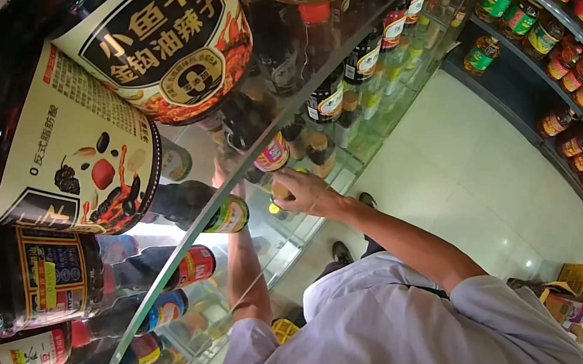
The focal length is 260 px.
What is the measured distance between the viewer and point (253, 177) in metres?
0.567

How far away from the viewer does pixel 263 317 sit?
1.299 ft

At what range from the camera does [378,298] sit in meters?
0.362

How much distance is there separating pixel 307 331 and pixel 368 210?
23.1 cm

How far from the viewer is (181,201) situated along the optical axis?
11.85 inches

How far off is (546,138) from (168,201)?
1964 millimetres

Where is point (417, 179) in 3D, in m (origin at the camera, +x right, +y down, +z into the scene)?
(0.683, -0.012, 1.318)

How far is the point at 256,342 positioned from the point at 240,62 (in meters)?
0.362

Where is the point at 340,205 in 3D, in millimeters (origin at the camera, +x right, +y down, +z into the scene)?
(86, 41, 457)

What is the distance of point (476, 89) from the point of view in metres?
1.286

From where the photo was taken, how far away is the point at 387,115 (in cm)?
99.7

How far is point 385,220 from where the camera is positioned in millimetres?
407

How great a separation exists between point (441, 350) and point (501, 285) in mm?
128

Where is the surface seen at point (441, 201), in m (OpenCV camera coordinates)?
(0.807, 0.114, 1.259)

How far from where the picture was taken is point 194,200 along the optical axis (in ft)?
0.994

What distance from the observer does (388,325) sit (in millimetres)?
293
